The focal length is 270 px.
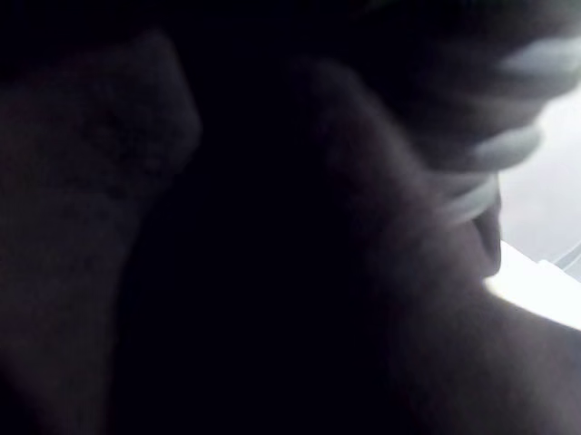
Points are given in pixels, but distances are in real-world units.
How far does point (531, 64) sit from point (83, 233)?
0.087 m

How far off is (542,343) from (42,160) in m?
0.093

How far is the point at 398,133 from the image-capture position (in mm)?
51

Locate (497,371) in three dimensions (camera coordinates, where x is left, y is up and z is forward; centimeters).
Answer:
(-3.1, -2.3, 4.2)

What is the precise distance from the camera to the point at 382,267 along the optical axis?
1.92 inches

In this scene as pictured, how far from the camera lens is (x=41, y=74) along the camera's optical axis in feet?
0.168

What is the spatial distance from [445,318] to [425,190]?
0.88 inches

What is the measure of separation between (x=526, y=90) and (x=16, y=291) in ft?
0.313

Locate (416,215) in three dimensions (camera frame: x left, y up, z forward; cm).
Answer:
(-2.1, 0.2, 4.8)

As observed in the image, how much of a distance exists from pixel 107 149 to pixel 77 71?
16 mm

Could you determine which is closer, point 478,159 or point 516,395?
point 516,395

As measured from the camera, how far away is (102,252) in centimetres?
5.1

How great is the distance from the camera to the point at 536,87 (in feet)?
0.166

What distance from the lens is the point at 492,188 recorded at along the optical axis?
0.068 m

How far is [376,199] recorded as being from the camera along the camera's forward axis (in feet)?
0.160

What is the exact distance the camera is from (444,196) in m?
0.064

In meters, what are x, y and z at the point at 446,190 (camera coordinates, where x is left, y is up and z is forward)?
(-0.034, 0.008, 0.064)

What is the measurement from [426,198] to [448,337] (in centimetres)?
2.4

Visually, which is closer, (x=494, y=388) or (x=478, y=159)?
(x=494, y=388)

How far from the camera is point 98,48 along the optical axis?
2.11 inches
